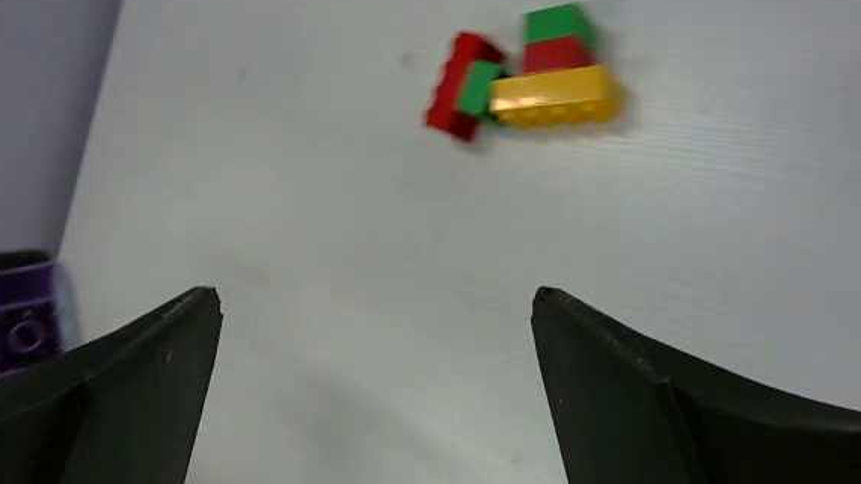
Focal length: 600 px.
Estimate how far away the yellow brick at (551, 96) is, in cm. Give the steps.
Actual span ≈ 7.1 cm
Endpoints: (490, 102), (620, 91)
Span in pixels = √((620 − 490)² + (102 − 91)²) = 130 px
Depth = focal length × actual span ÷ span in pixels = 600 × 7.1 ÷ 130 = 32.8 cm
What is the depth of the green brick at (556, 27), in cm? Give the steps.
Actual span ≈ 3.8 cm
Endpoints: (523, 27), (593, 27)
Span in pixels = 593 − 523 = 70 px
Depth = focal length × actual span ÷ span in pixels = 600 × 3.8 ÷ 70 = 32.6 cm
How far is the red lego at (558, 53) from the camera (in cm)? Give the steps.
Actual span ≈ 3.5 cm
Endpoints: (523, 58), (587, 50)
Span in pixels = √((587 − 523)² + (58 − 50)²) = 64 px
Depth = focal length × actual span ÷ span in pixels = 600 × 3.5 ÷ 64 = 32.8 cm
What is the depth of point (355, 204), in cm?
44.4
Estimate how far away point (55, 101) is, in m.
0.741
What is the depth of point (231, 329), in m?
0.513
